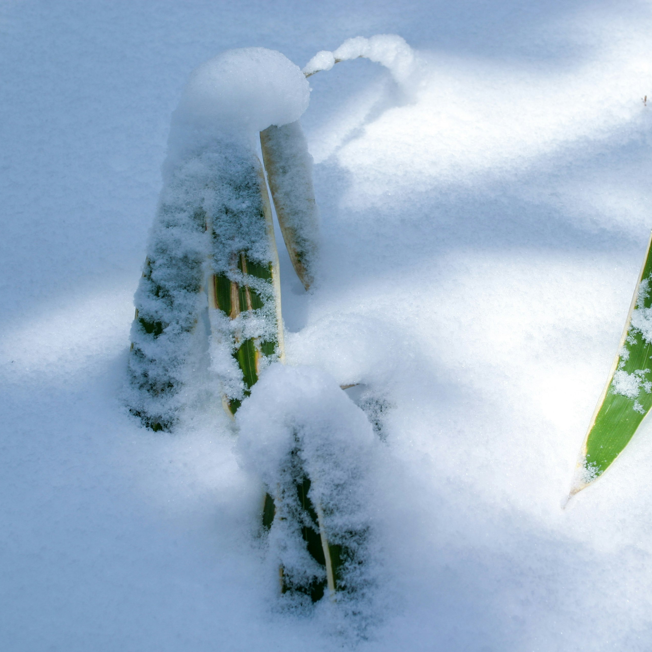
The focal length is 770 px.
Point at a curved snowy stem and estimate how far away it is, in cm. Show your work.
Position in the image: (371, 51)
Endpoints: (311, 58), (415, 55)
Span in the image = √((415 − 311)² + (58 − 55)²) = 104 px
Actual span ≈ 6.0 cm
Depth = focal length × actual span / span in the image = 770 × 6.0 / 104 = 44.4 cm
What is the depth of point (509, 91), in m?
0.492
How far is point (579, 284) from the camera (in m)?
0.396
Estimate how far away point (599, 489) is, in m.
0.327
